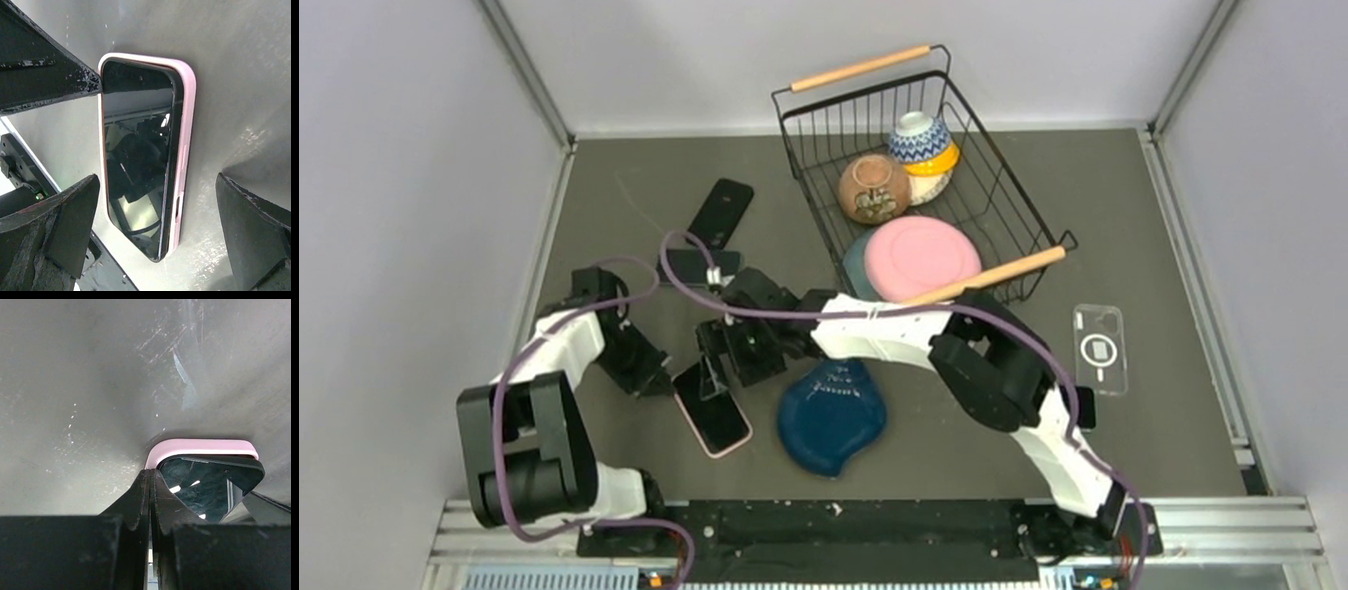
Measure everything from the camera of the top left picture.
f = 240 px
Which one is more distant from the lens: the pink case @ (187, 115) or the phone @ (139, 151)? Reply in plain English. Answer: Looking at the pink case @ (187, 115) and the phone @ (139, 151), the one further back is the phone.
For this image, determine the depth of point (234, 73). Roughly is fine. Reply in plain English. Answer: The camera is separated from point (234, 73) by 12 cm.
how far between the pink case @ (187, 115) and the phone @ (139, 151)
Roughly is fine. Reply in plain English. Answer: The pink case @ (187, 115) and the phone @ (139, 151) are 4 cm apart.
Can you tell how far point (52, 29) is from the camera? Roughly is fine. Reply in plain English. Answer: The distance from the camera to point (52, 29) is 21 cm.
please estimate depth for point (77, 193)
Roughly is fine. Reply in plain English. Answer: Point (77, 193) lies at roughly 11 cm from the camera.
